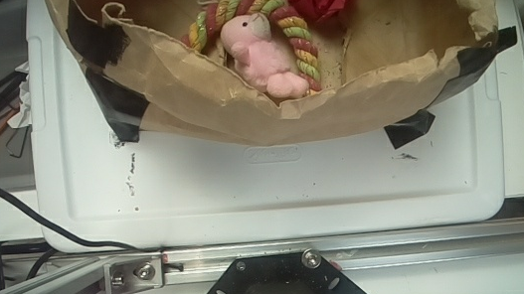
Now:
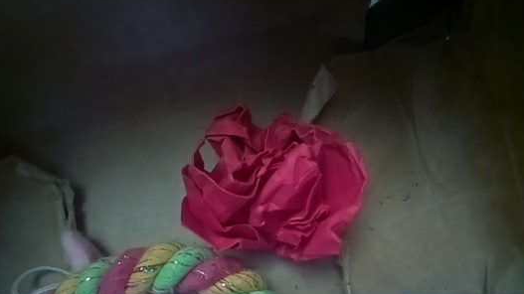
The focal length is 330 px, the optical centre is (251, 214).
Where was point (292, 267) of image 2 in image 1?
[321, 38]
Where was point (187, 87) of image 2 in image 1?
out of view
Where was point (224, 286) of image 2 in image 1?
[290, 19]
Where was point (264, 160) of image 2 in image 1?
out of view
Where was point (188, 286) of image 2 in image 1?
[275, 14]
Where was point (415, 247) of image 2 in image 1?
[385, 48]
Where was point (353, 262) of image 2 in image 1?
[351, 44]
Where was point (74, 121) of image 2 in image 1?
out of view
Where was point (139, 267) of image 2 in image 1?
out of view
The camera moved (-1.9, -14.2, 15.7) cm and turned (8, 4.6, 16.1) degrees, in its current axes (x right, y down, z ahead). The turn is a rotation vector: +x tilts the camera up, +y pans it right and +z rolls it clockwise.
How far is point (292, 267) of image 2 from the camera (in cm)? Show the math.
Match in image 1: (321, 38)
Lens distortion: small
Without the rotation = (321, 38) rotated by (-8, -4.6, -16.1) degrees = (249, 86)
Disparity in y = 86 - 267 = -181 px
Pixels from centre = 86 - 214 = -128 px
Depth = (focal length * move down - pixels from centre * move ahead) / disparity = (330 * (-14.2) - (-128) * 15.7) / (-181) = (-4686 - (-2009.6)) / (-181) = -2676.4 / (-181) = 14.8 cm
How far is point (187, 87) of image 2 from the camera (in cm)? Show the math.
Match in image 1: out of view, so can't triangulate
Depth ≈ 13.8 cm
